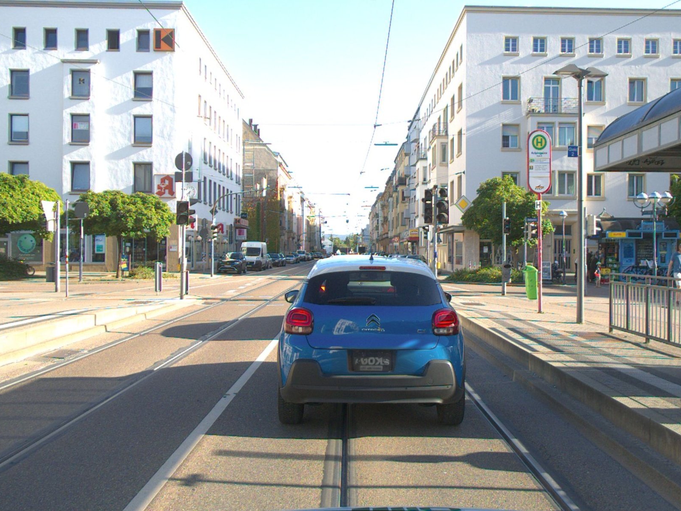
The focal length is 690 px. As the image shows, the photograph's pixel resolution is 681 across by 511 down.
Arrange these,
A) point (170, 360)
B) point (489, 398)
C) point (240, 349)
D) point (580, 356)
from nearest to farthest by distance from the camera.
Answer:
point (489, 398) → point (580, 356) → point (170, 360) → point (240, 349)

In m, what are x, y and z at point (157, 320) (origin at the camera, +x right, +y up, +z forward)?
(-4.13, -1.41, 15.76)

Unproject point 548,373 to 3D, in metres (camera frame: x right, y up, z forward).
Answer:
(2.35, -1.27, 7.67)

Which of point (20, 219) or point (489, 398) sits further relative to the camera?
point (20, 219)

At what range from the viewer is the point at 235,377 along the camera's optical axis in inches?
334

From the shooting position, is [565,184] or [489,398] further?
[565,184]

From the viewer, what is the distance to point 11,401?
288 inches

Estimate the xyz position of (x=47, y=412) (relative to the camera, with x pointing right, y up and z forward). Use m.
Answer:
(-2.83, -1.45, 6.78)

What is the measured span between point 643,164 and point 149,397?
634 cm

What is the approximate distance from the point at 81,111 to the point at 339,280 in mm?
46696

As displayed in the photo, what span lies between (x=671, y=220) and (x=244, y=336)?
112 ft

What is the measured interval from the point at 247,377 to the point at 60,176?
44.4 meters

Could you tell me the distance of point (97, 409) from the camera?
6.85 m

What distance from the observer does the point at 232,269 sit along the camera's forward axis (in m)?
51.1

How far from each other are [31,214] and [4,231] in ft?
8.87

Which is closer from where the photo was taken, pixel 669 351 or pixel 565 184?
pixel 669 351

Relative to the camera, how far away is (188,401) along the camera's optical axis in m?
7.18

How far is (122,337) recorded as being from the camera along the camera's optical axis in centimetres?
1274

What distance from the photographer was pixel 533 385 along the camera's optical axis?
24.7 ft

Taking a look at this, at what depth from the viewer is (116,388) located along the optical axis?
26.4ft

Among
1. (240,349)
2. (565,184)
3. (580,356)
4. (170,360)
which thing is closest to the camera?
(580,356)

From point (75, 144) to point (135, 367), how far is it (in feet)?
140

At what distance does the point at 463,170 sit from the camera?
4911 centimetres
